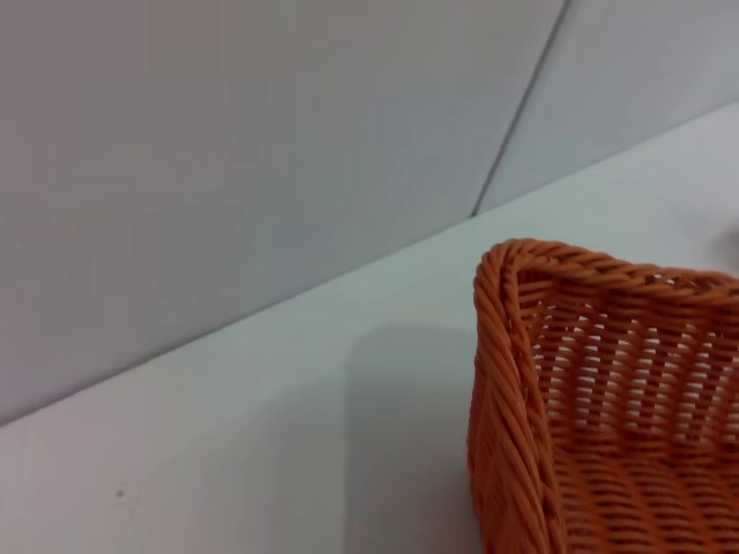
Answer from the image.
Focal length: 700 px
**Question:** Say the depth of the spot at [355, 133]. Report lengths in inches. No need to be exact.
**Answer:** 12 inches

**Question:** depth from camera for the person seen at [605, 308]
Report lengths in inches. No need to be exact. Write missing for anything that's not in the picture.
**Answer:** missing

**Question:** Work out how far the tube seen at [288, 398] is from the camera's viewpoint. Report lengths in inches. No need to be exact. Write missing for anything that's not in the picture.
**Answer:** missing

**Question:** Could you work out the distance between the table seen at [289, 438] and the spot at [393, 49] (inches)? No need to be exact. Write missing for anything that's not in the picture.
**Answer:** 6 inches

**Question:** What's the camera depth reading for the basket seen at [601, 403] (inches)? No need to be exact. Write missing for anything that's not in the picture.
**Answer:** 13 inches

